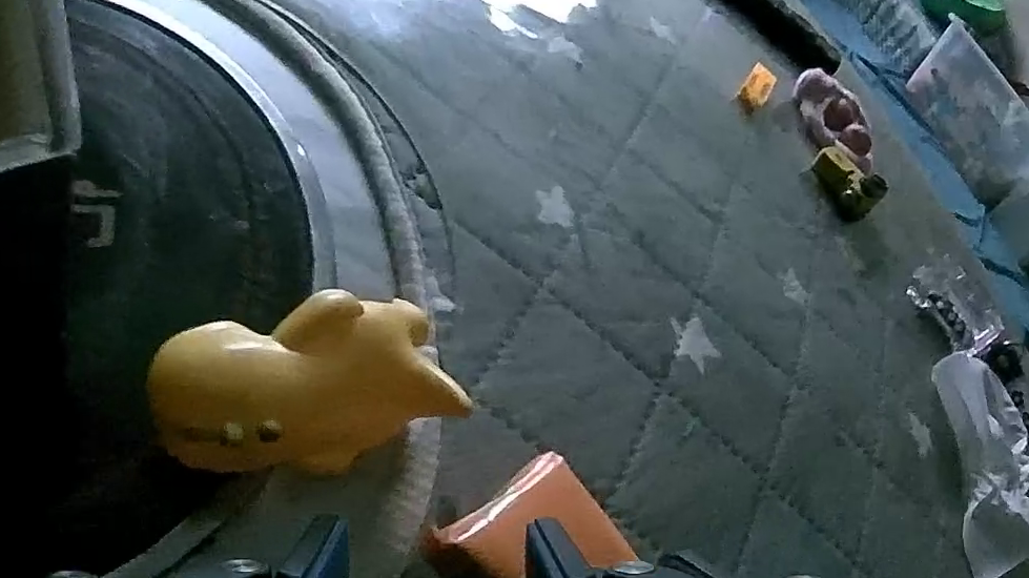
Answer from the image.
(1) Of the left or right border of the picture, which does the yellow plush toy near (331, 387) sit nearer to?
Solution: left
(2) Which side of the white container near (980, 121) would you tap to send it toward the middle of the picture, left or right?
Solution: right
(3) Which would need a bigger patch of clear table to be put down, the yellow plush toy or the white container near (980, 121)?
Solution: the white container
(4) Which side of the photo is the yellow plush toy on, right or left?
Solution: left
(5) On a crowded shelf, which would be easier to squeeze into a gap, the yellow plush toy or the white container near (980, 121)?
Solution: the yellow plush toy
